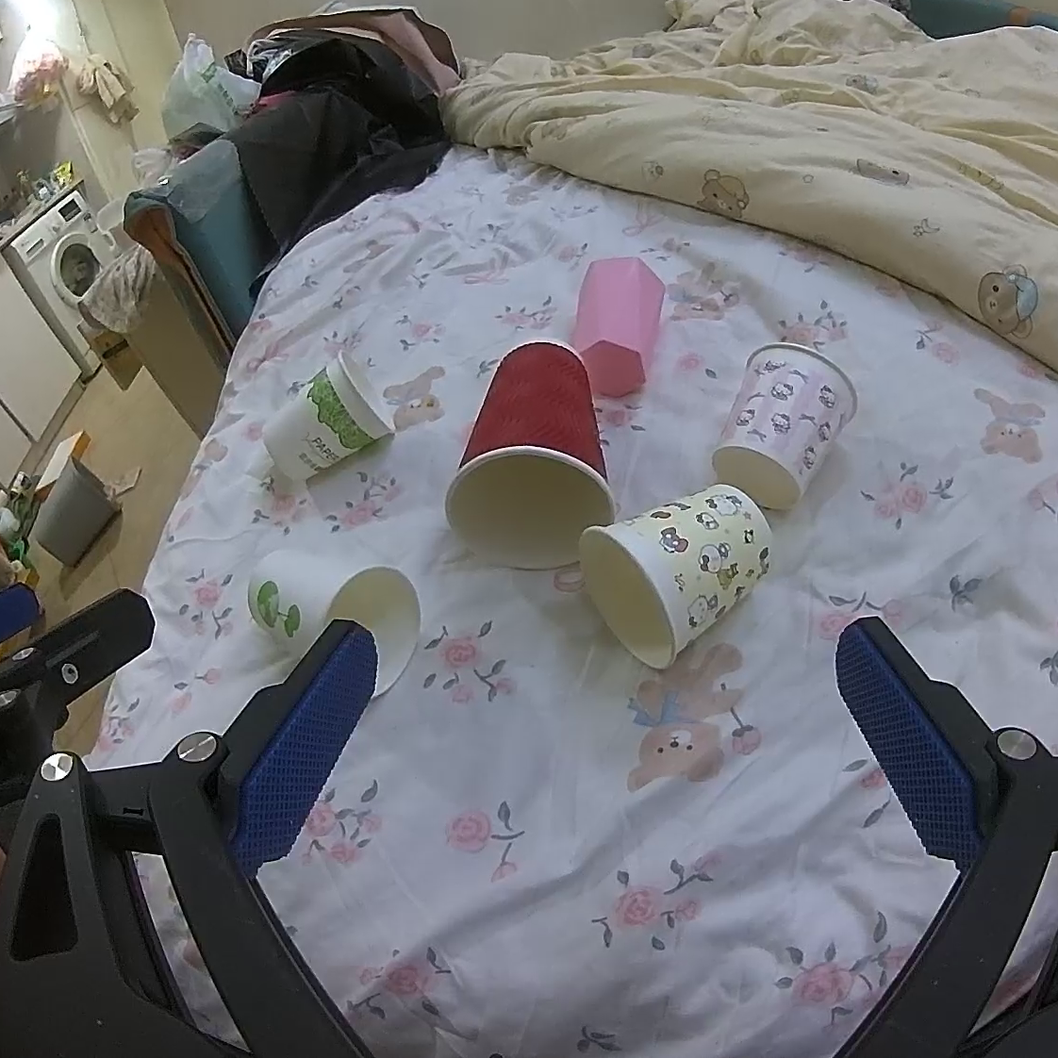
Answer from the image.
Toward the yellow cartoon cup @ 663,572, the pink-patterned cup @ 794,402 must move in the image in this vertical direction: down.
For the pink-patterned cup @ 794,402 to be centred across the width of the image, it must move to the left.
